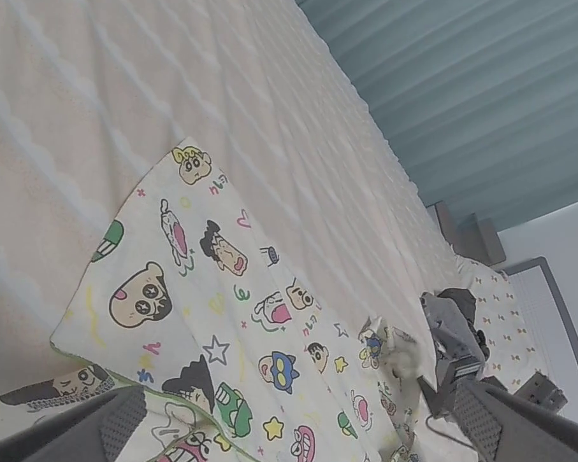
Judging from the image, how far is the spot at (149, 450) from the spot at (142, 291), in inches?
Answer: Around 4.4 in.
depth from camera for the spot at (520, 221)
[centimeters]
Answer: Around 175.2 cm.
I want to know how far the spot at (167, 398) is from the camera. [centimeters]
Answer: Around 20.5 cm.
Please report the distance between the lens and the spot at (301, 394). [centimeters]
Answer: Around 34.4 cm.
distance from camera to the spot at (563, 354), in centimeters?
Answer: Around 112.9 cm.
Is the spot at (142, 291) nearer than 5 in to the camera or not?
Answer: No.
